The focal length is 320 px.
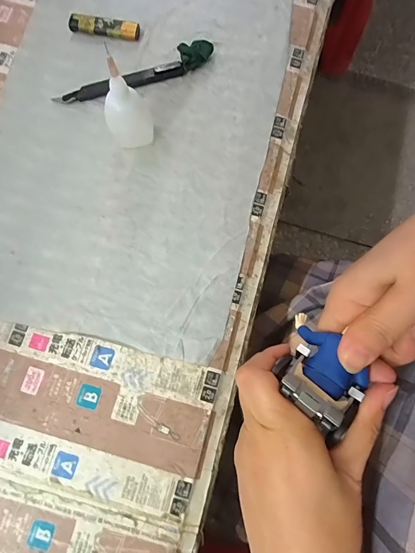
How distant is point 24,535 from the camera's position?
0.27 meters

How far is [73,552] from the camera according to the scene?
270 mm

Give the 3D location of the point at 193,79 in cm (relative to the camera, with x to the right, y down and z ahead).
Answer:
(-1.6, -22.7, 37.0)

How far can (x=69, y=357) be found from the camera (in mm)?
307

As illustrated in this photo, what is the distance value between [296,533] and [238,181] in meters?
0.30

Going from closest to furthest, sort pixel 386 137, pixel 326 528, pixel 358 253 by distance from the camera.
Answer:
1. pixel 326 528
2. pixel 358 253
3. pixel 386 137

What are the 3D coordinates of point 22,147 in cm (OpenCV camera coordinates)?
(-20.2, -14.1, 35.2)

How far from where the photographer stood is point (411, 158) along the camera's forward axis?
1.06m

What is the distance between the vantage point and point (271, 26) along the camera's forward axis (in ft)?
1.27

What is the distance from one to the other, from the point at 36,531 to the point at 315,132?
126.4 cm

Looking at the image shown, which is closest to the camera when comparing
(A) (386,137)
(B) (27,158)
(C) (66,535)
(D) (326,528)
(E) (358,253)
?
(D) (326,528)

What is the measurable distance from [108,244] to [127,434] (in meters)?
0.18

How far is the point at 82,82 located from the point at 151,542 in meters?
0.46

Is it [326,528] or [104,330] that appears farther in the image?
[104,330]

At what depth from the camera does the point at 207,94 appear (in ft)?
1.21

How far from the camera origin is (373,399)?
0.557 ft

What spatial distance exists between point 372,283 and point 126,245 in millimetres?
237

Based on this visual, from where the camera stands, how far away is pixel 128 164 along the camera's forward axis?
13.82 inches

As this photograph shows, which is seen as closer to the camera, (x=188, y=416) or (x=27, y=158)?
(x=188, y=416)

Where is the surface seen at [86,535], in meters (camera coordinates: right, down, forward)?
(-0.103, 0.220, 0.274)

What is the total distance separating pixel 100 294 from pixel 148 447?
0.490 ft

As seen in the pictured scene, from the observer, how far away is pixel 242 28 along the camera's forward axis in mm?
390

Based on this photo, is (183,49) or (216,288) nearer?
(216,288)
